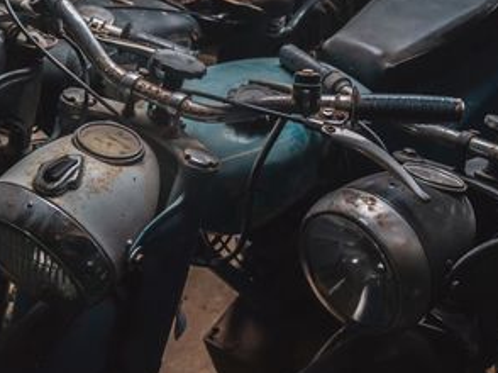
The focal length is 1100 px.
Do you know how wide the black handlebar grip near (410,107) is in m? Approximately 0.03 metres
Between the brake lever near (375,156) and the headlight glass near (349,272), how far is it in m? Approximately 0.14 metres
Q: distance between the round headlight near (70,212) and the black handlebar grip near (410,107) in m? Approximately 0.42 metres
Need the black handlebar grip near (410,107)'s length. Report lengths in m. Approximately 0.13 metres
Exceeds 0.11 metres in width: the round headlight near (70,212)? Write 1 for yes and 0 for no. 1
